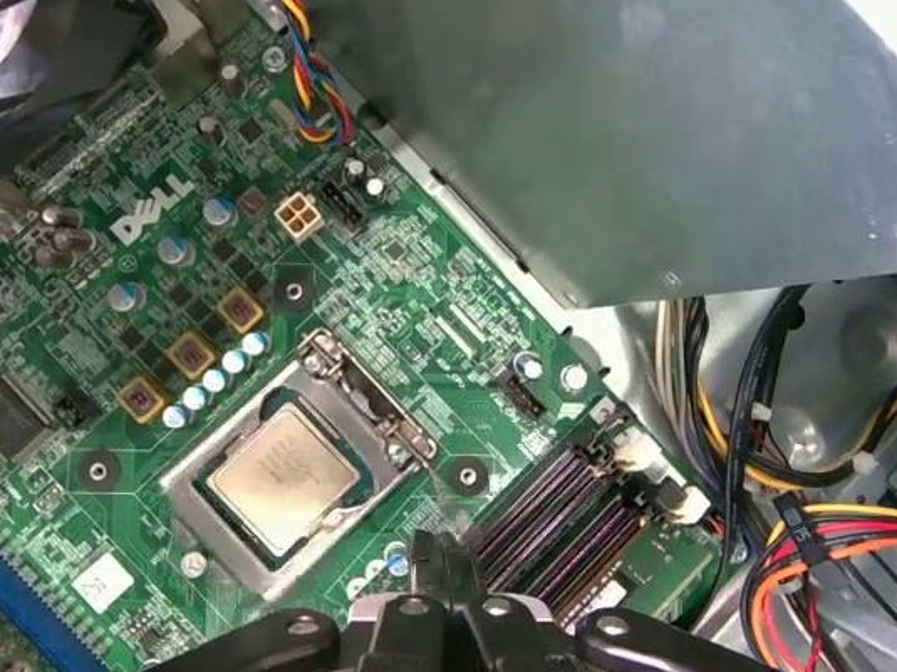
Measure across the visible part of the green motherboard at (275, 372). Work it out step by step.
Physical span ≈ 15.9 cm
Edges: (41, 597), (441, 213)
Apparent span = √((441 - 41)² + (597 - 213)²) = 554 px
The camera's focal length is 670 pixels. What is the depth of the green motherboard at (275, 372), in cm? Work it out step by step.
Depth = focal length × physical span / apparent span = 670 × 15.9 / 554 = 19.2 cm
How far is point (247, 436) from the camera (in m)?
0.187
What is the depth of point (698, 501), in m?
0.184
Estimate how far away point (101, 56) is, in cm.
13.9
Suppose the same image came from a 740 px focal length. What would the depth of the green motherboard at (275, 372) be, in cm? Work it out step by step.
Depth = focal length × physical span / apparent span = 740 × 15.9 / 554 = 21.2 cm
